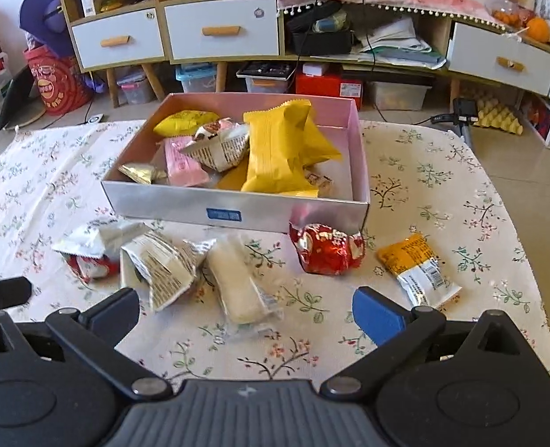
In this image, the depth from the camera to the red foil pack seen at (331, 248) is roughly 26 centimetres.
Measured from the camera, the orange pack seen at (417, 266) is 26 centimetres away.
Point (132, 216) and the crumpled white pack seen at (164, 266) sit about 13 centimetres from each other.
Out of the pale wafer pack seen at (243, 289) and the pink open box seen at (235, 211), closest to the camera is the pale wafer pack.
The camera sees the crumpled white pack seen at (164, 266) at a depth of 22 centimetres.
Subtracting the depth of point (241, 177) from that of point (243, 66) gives 71 centimetres.
